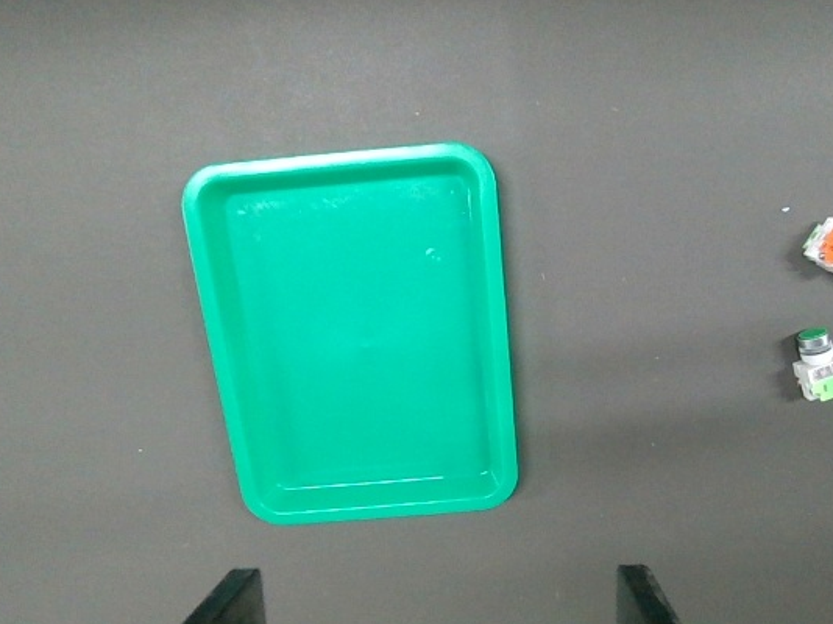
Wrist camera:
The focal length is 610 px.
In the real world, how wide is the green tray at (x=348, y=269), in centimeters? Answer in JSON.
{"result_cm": 26.0}
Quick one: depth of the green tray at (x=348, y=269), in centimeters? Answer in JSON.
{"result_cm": 54.3}
